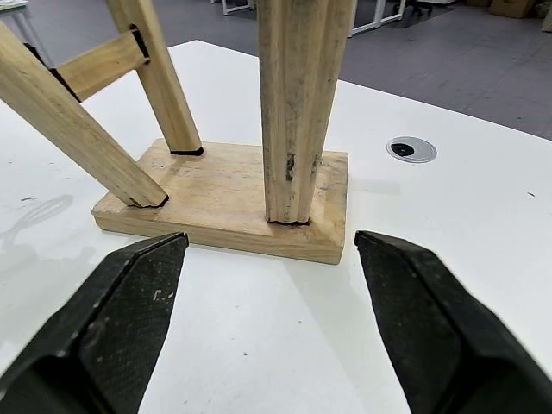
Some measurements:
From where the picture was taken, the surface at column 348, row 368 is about 6.7 inches away.
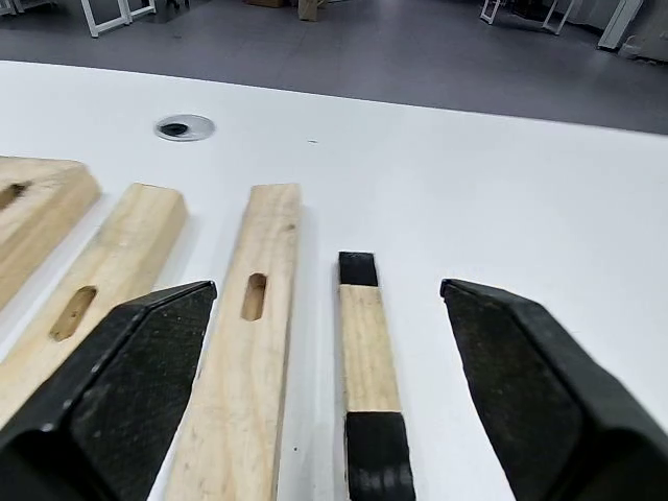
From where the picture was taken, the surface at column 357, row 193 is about 10.4 inches away.
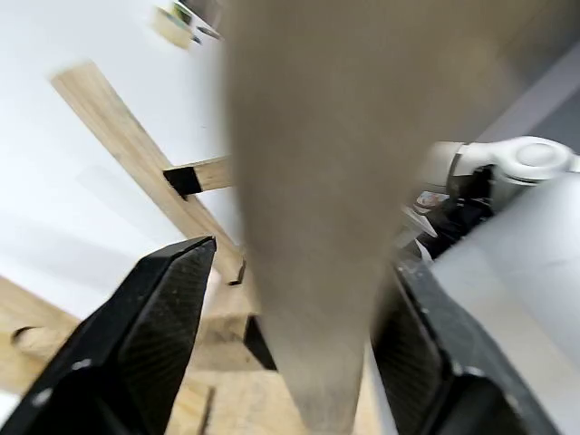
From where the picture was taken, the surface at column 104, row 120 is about 8.2 inches away.
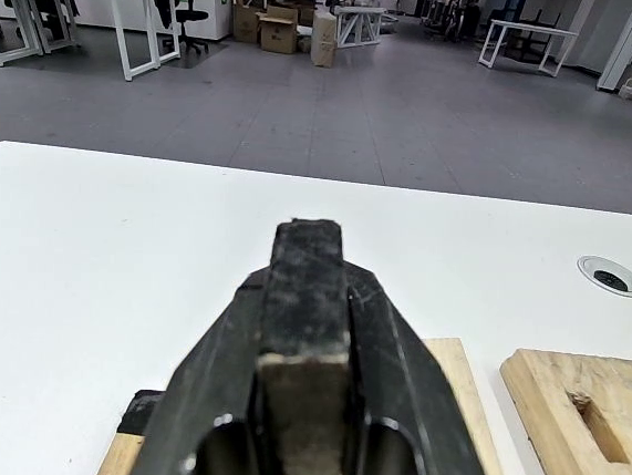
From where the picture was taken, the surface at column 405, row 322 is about 2.7 inches away.
